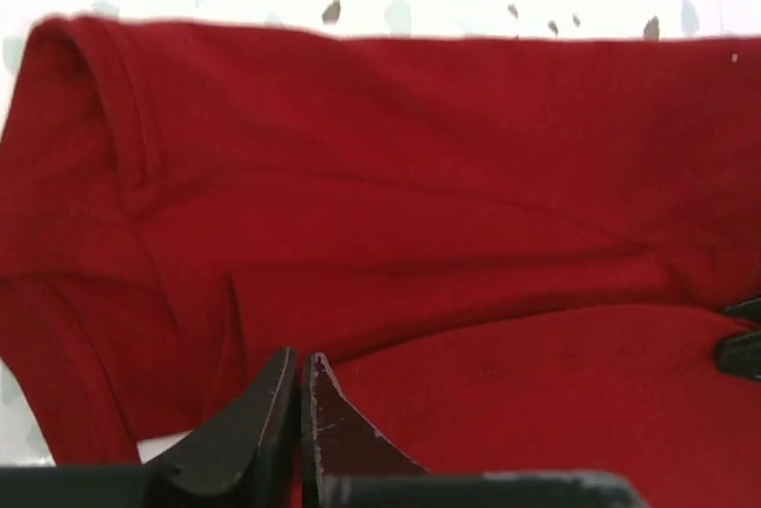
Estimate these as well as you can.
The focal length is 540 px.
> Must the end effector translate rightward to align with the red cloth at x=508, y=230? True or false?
true
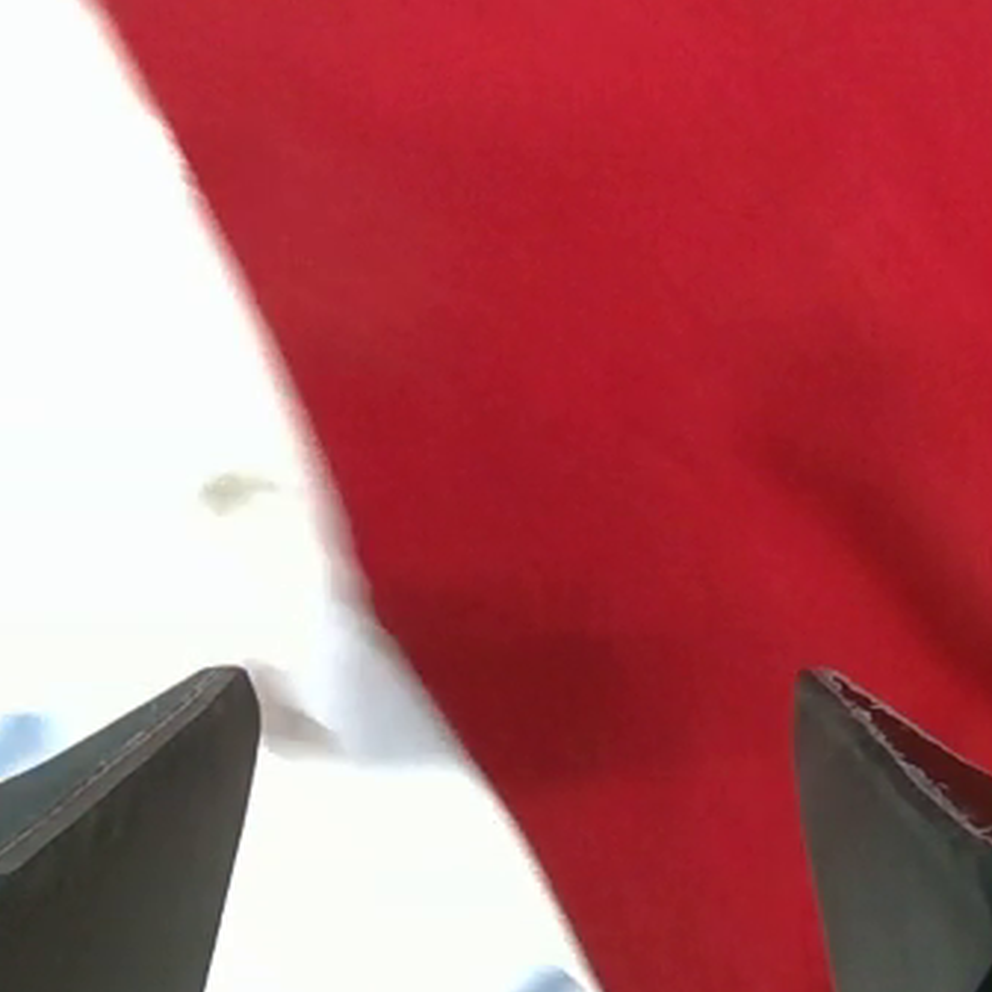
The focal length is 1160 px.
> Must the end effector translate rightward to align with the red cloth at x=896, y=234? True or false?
true
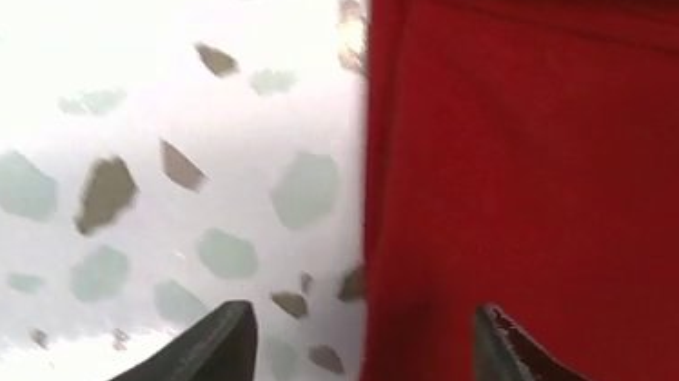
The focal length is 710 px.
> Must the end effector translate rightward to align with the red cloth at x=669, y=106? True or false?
true
